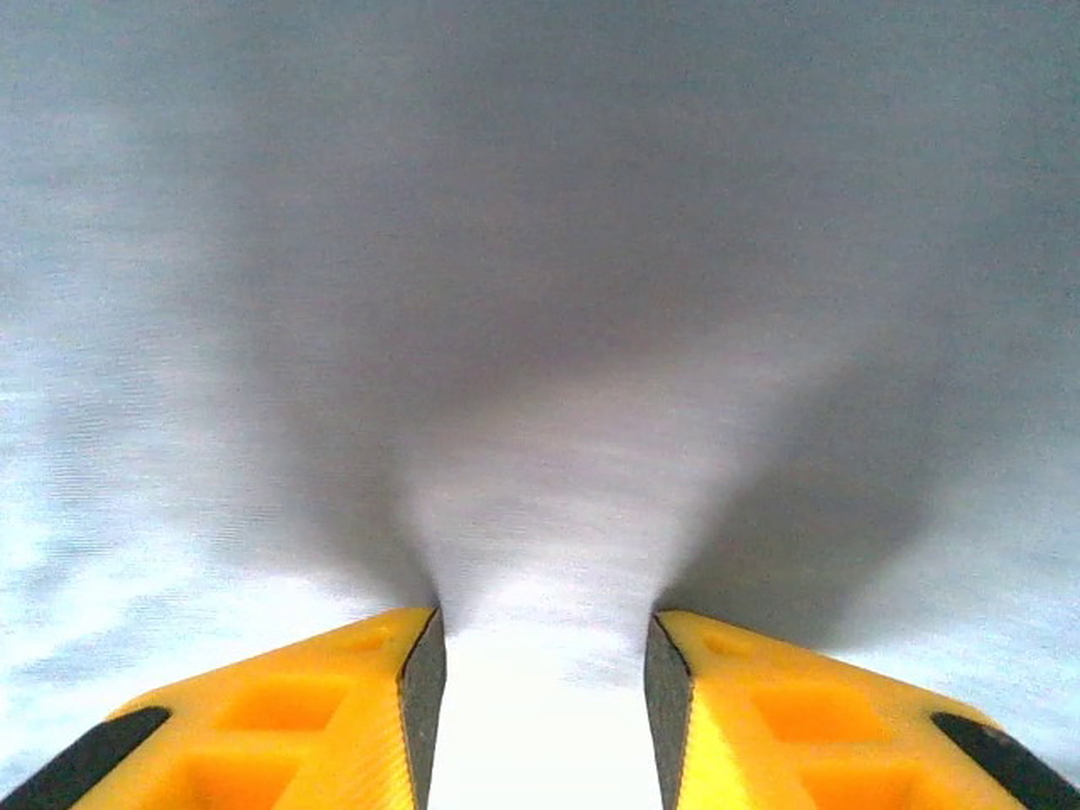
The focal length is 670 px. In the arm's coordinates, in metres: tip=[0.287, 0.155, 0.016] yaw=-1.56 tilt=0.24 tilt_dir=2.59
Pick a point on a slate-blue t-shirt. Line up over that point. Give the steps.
Slate-blue t-shirt: pixel (540, 253)
Going straight down, the gripper lands at: (548, 627)
Offset right in the picture ≈ -0.001 m
Offset up in the picture ≈ 0.059 m
Picture right, in the arm's axes = (cos(yaw), sin(yaw)) = (cos(-1.56), sin(-1.56)) = (0.011, -1.000)
Picture up, in the arm's axes = (-sin(yaw), cos(yaw)) = (1.000, 0.011)
Move = offset right × picture right + offset up × picture up = -0.001 × (0.011, -1.000) + 0.059 × (1.000, 0.011) = (0.059, 0.002) m
New position = tip + move = (0.287, 0.155) + (0.059, 0.002) = (0.346, 0.157) m
Length of the move = √(0.059² + 0.002²) = 0.059 m
Already lined up (within 0.02 m)? 0.059 ≥ 0.02, so no
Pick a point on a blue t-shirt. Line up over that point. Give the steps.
Blue t-shirt: pixel (540, 338)
Going straight down, the gripper lands at: (548, 627)
Offset right in the picture ≈ -0.001 m
Offset up in the picture ≈ 0.050 m
Picture right, in the arm's axes = (cos(yaw), sin(yaw)) = (cos(-1.56), sin(-1.56)) = (0.011, -1.000)
Picture up, in the arm's axes = (-sin(yaw), cos(yaw)) = (1.000, 0.011)
Move = offset right × picture right + offset up × picture up = -0.001 × (0.011, -1.000) + 0.050 × (1.000, 0.011) = (0.050, 0.002) m
New position = tip + move = (0.287, 0.155) + (0.050, 0.002) = (0.337, 0.157) m
Length of the move = √(0.050² + 0.002²) = 0.050 m
Already lined up (within 0.02 m)? 0.050 ≥ 0.02, so no
